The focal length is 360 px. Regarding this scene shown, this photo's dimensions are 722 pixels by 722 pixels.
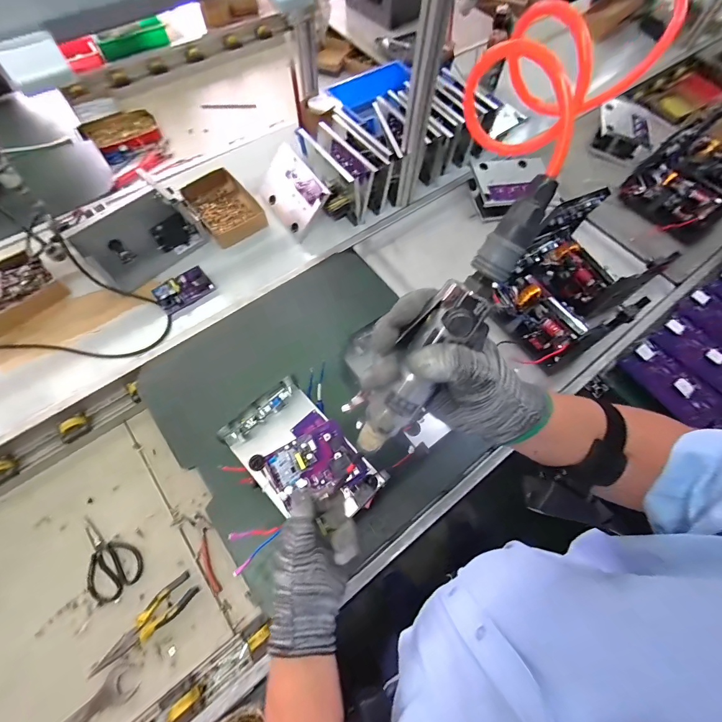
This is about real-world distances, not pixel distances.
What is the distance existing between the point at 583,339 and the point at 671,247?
551 millimetres

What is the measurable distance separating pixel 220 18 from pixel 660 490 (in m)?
1.91

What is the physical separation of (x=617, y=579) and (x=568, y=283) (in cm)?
71.8

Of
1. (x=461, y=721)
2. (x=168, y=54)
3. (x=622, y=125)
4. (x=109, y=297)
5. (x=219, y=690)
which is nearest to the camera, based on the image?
(x=461, y=721)

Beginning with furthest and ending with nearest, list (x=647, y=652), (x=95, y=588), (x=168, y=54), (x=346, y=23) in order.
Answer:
(x=346, y=23) → (x=168, y=54) → (x=95, y=588) → (x=647, y=652)

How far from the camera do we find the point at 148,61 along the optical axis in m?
1.28

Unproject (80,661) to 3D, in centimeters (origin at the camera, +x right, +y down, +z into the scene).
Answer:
(-48.7, 52.1, 62.0)

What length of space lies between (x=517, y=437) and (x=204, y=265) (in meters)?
0.90

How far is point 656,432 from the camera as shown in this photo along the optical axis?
344 millimetres

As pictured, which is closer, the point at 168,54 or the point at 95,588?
the point at 95,588

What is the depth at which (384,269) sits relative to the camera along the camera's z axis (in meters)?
0.92

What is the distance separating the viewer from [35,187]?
3.504 feet

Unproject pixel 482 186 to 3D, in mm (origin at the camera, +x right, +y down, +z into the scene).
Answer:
(333, -478, 981)

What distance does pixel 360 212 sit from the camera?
0.94m

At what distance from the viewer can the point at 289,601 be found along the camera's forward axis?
353 mm

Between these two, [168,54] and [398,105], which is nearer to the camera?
[398,105]

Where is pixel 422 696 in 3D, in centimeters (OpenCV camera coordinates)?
(5.3, 28.8, 30.7)

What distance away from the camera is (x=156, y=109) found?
1267mm

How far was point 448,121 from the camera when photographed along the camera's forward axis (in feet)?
3.13

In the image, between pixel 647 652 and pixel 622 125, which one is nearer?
pixel 647 652

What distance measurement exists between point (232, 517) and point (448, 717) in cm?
50.4

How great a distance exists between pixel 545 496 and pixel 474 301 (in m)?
0.20

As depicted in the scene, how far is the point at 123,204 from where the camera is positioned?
0.81m
